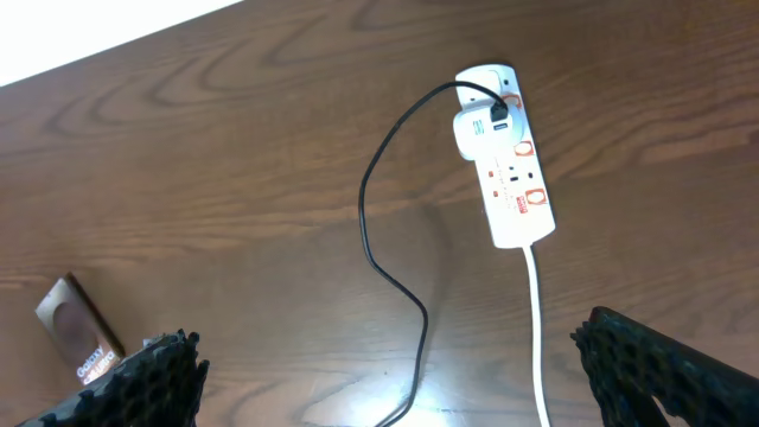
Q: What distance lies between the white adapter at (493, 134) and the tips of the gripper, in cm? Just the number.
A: 33.9
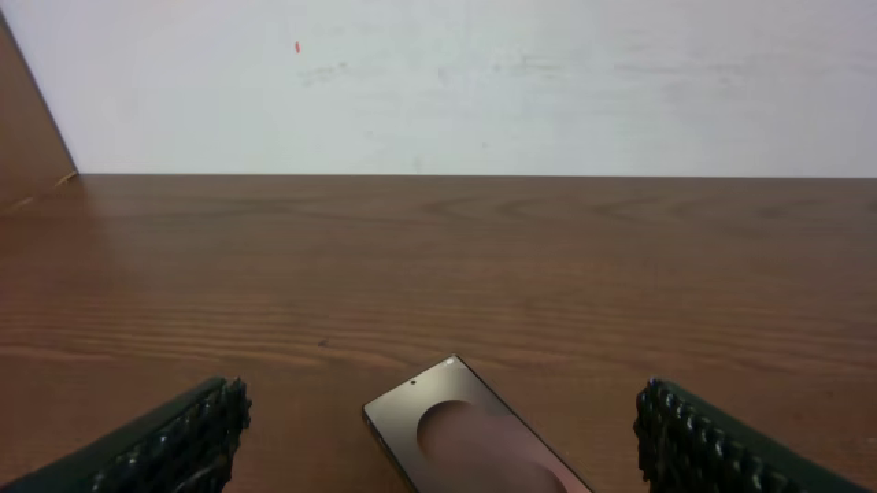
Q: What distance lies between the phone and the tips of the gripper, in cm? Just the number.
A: 18.5
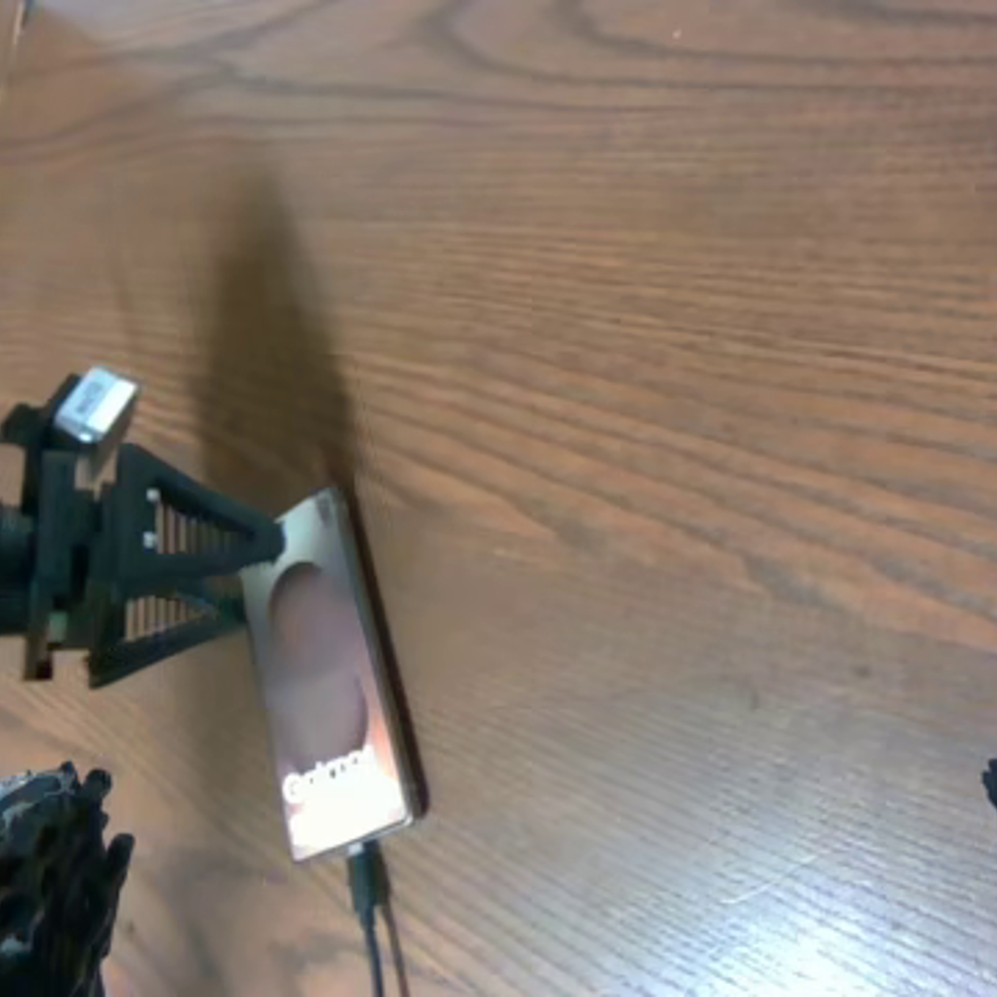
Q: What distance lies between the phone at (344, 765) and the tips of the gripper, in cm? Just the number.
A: 32.3
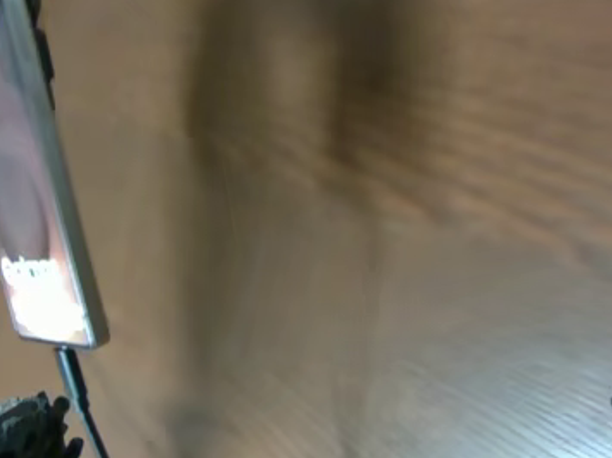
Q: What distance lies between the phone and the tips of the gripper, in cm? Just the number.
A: 17.9
